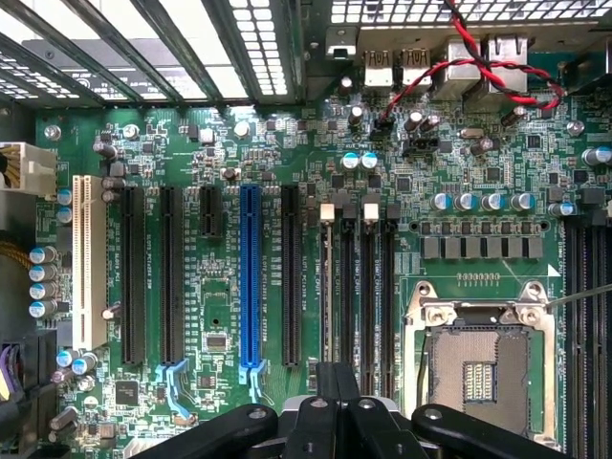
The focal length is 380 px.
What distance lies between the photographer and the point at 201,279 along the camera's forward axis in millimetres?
196

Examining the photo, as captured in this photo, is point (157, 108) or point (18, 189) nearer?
point (18, 189)

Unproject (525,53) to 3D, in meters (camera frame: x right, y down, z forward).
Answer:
(0.096, -0.079, 0.162)

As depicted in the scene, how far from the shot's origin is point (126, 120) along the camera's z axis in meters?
0.197

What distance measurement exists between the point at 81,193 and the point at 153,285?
0.057 meters

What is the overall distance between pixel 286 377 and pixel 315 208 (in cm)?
8.8

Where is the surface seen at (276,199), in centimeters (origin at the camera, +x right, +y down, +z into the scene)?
(-1.5, -1.8, 19.6)

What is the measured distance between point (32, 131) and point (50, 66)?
65mm

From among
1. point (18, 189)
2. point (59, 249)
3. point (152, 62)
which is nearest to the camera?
point (152, 62)

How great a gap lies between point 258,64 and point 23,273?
0.531 ft

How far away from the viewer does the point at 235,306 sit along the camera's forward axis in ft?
0.643

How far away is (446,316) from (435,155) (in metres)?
0.083

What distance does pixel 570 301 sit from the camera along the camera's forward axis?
172 mm

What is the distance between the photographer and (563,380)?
0.627 feet

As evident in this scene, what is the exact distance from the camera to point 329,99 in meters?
0.195

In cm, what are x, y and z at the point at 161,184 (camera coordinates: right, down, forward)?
(-7.6, -2.6, 19.7)

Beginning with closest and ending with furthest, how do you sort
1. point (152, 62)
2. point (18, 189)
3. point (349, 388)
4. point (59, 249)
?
point (349, 388) → point (152, 62) → point (18, 189) → point (59, 249)

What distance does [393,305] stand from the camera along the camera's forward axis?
192 mm

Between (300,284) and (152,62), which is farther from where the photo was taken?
(300,284)

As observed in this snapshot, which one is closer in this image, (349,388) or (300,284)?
(349,388)

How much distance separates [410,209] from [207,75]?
0.382 ft

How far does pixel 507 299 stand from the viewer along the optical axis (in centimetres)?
19.1

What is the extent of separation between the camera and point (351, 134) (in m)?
0.195
